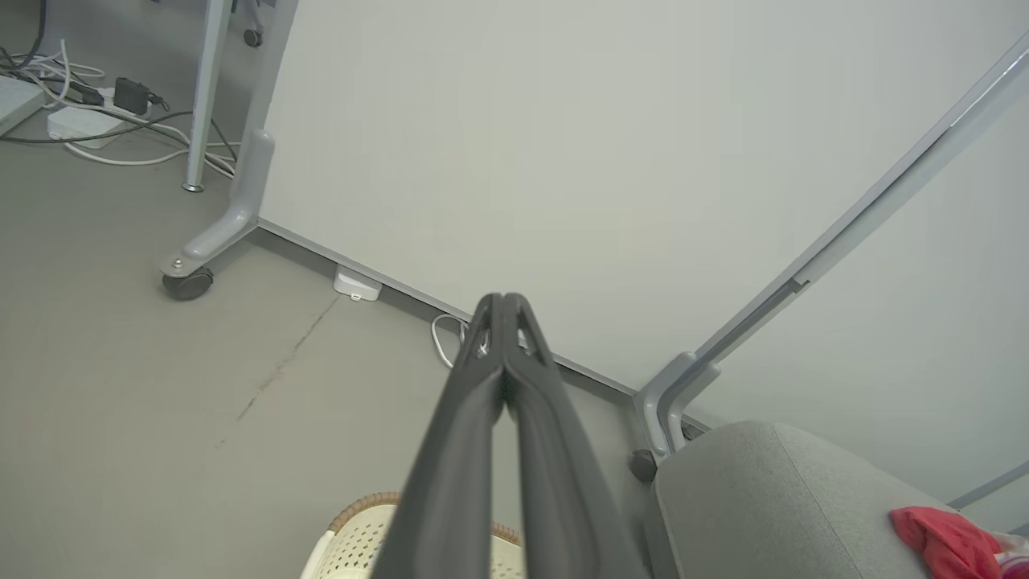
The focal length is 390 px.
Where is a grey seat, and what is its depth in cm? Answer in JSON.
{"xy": [769, 505], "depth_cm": 50.5}
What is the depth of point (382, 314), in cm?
82.4
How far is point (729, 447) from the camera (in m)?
0.606
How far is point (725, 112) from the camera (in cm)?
62.7
